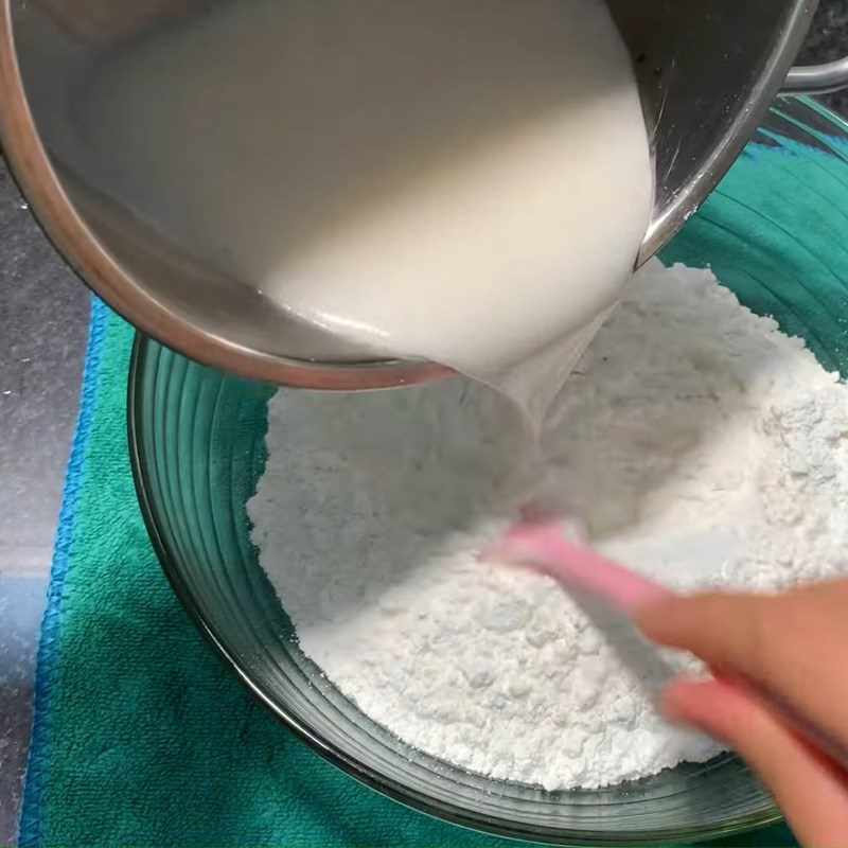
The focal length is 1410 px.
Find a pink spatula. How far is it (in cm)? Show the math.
Location: (573, 564)
Edge pixels: (504, 534), (667, 596)
Size in pixels = √((667 − 504)² + (596 − 534)²) = 174 px
Actual size ≈ 6.5 cm
Depth = focal length × actual size / size in pixels = 1410 × 6.5 / 174 = 52.7 cm
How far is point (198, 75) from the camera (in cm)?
41.3
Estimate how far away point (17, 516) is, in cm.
54.8
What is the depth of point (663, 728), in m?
0.518
